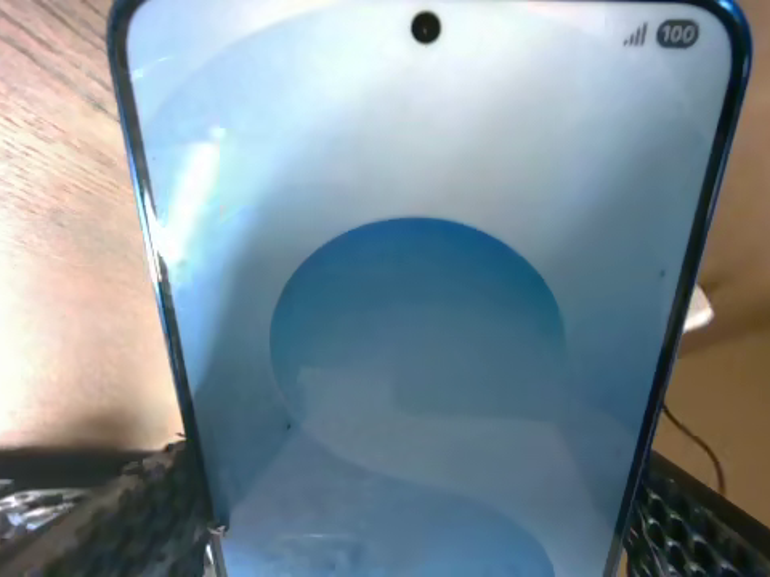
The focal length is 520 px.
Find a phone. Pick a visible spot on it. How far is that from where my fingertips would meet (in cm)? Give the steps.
Where the fingertips would meet: at (421, 473), depth ≈ 9.5 cm
Phone: at (427, 167), depth ≈ 6.5 cm
Ahead = object depth − fingertip depth = 6.5 − 9.5 = -3.0 cm
Right of the fingertips ≈ 0.1 cm
Down from the fingertips ≈ -4.9 cm
Total distance = √(ahead² + right² + down²) = √((-3.0)² + 0.1² + (-4.9)²) = 5.7 cm
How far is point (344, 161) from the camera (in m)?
0.07
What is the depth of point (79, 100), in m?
0.14
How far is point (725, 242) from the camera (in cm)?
39.6
